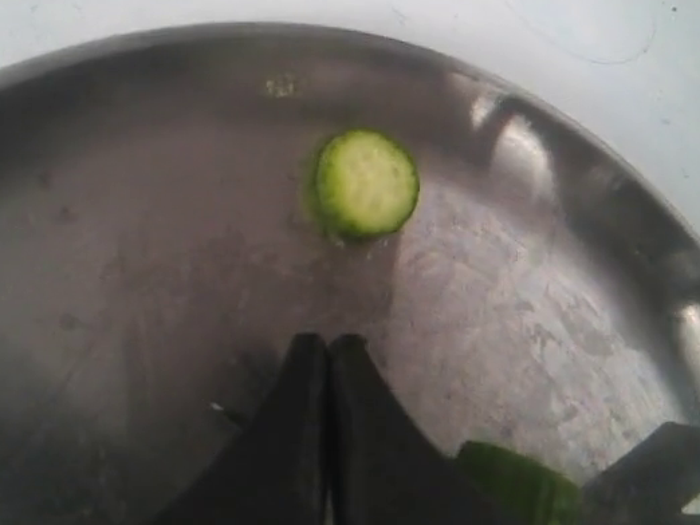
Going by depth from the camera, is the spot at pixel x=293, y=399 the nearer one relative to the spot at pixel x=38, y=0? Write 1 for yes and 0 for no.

1

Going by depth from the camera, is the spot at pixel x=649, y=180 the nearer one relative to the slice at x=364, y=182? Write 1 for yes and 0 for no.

0

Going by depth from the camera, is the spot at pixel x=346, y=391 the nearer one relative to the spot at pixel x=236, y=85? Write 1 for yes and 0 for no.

1

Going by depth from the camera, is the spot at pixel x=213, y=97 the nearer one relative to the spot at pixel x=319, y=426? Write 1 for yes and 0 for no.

0

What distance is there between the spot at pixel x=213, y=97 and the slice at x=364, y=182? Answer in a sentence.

The distance of the spot at pixel x=213, y=97 from the slice at x=364, y=182 is about 0.04 m.

